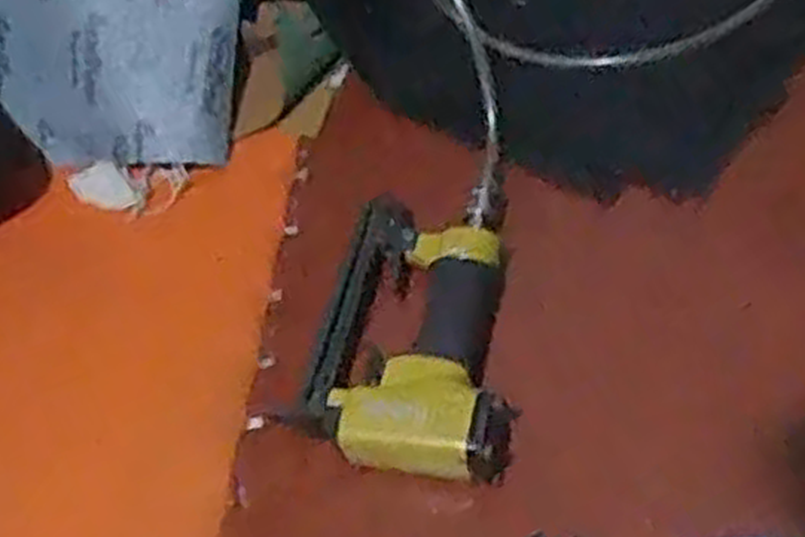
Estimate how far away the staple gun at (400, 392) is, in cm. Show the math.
Opposite edges: (395, 201), (395, 473)
Real size ≈ 17.5 cm
Size in pixels = 473 − 201 = 272 px
Focal length ≈ 990 px
Distance from the camera = focal length × real size ÷ size in pixels = 990 × 17.5 ÷ 272 = 63.7 cm
